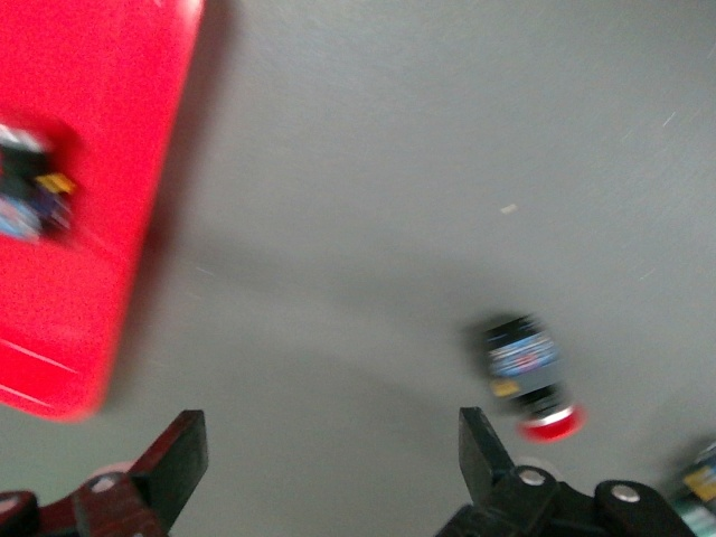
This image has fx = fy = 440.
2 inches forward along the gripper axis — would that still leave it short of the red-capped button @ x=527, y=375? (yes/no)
yes
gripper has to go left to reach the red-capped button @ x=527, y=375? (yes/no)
no
